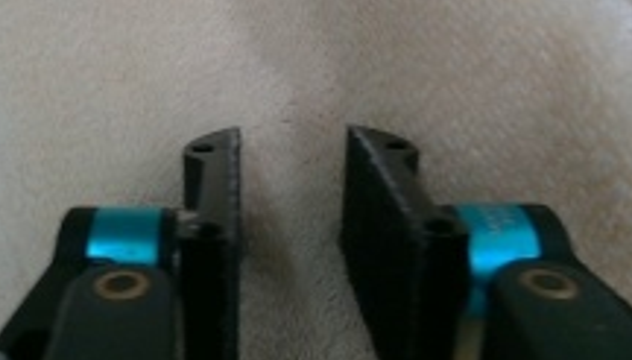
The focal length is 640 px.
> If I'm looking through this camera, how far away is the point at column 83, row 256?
76mm
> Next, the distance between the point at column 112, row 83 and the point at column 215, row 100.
22mm
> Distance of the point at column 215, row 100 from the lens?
132mm
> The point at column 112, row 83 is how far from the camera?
131mm
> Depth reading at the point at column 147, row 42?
137mm
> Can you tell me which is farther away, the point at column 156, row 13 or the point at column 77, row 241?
the point at column 156, row 13
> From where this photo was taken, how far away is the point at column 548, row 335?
64mm
